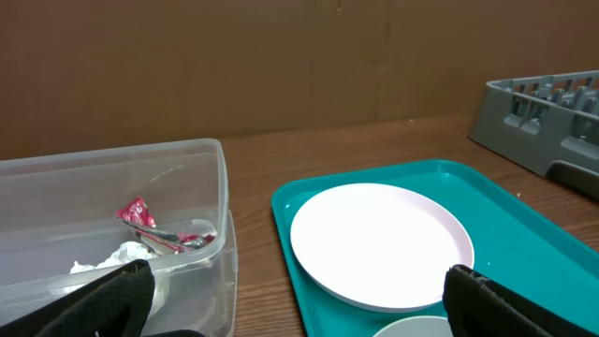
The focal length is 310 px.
Compute the distance between the fingertips and the plate seen at (379, 241). Answer in centimetres. Leave out the unit.
Answer: 26.2
